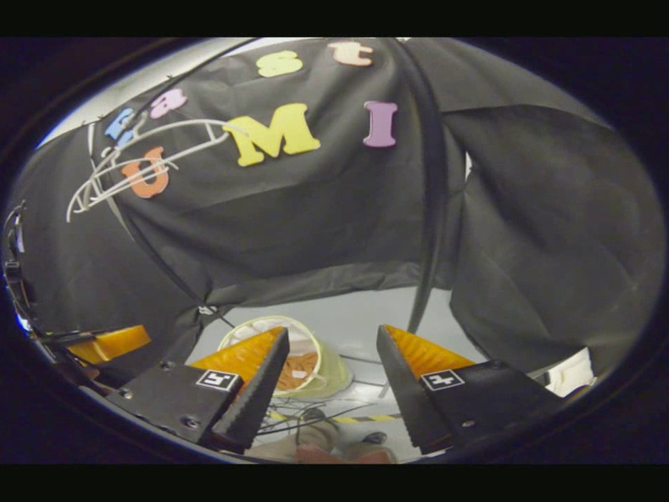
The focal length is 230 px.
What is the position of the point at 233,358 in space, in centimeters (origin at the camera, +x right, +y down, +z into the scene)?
(-5.4, 6.3, 10.0)

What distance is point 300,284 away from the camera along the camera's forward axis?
1.15 meters

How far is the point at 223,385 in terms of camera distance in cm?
6.6

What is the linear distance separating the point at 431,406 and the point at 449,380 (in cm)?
1.8

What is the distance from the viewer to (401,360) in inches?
3.97

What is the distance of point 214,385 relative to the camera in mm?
65

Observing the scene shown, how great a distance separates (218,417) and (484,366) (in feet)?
0.37

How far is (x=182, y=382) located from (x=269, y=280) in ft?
3.80

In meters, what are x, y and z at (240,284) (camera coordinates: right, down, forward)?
(-0.522, 0.205, 1.191)

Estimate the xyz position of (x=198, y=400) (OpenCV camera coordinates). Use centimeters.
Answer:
(-4.9, 5.9, 5.3)

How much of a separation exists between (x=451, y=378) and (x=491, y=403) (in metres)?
0.02

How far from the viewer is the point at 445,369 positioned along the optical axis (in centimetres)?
8.8

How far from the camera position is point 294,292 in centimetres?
114.2

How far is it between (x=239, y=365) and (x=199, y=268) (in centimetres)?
117.5

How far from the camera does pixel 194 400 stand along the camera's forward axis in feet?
0.17

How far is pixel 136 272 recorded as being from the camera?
813mm

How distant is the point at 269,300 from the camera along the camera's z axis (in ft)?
3.77
